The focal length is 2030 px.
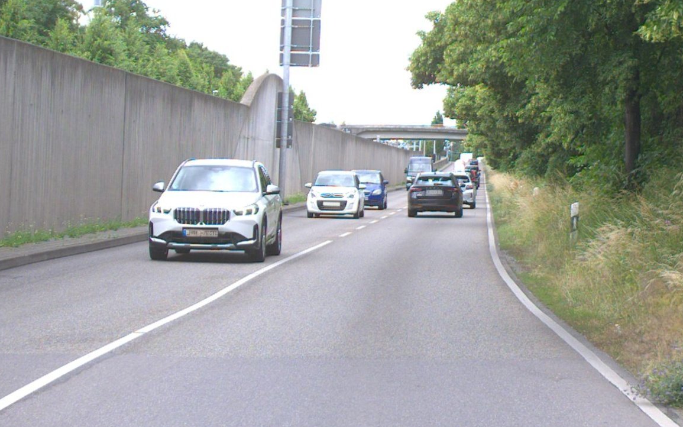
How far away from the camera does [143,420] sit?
12.0 meters

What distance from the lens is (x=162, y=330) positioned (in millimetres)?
18674

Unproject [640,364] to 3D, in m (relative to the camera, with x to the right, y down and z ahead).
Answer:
(2.32, 1.16, 15.67)

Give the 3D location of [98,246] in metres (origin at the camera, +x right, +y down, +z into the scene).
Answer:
(-4.05, 0.55, 33.80)

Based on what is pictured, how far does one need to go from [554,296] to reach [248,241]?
30.9ft

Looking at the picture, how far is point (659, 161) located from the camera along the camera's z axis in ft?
124

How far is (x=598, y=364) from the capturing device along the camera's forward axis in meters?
15.8

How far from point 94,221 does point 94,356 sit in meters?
22.2

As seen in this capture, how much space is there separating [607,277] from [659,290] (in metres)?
3.29

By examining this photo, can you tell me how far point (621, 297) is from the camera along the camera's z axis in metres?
22.6

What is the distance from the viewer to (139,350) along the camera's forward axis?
54.5 feet

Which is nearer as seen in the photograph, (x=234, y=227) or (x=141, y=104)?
(x=234, y=227)

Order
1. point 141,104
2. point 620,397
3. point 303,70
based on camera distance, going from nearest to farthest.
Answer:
point 620,397 < point 141,104 < point 303,70

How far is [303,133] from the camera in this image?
73976 mm

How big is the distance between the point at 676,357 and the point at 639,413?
290cm

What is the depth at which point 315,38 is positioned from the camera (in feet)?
243

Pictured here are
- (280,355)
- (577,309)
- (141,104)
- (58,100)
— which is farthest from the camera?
(141,104)

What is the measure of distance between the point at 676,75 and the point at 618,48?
1153mm

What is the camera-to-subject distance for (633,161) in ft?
126

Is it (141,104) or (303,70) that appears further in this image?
(303,70)

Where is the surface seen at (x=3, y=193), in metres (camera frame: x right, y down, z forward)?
(-5.23, -0.32, 31.49)

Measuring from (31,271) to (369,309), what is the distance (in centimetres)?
707

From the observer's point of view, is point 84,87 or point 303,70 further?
point 303,70
